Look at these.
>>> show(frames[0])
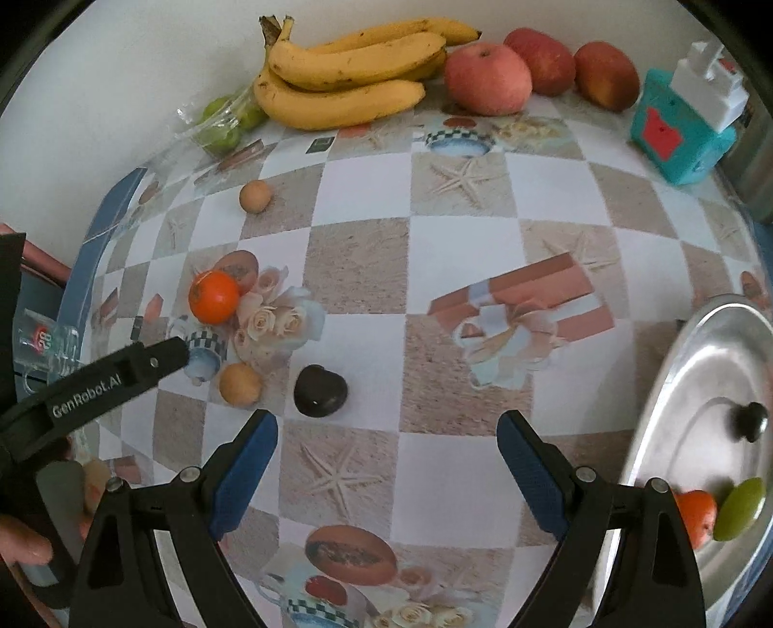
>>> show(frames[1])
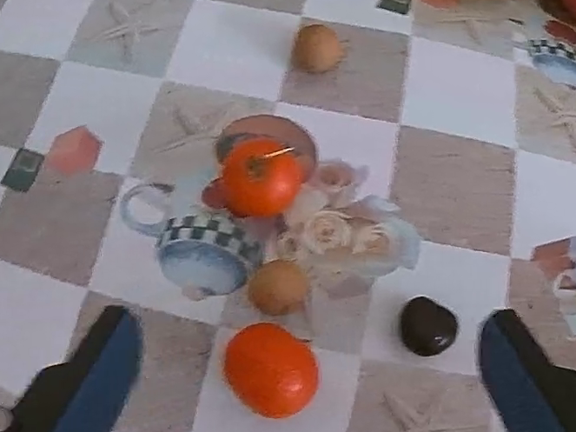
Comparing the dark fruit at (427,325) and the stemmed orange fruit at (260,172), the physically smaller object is the dark fruit.
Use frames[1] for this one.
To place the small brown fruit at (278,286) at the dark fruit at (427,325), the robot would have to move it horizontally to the right in the image.
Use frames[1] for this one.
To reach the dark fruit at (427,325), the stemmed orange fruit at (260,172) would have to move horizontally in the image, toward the right.
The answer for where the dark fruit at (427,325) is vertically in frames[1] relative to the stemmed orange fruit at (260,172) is down.
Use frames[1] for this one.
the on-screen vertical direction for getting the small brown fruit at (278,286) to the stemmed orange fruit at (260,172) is up
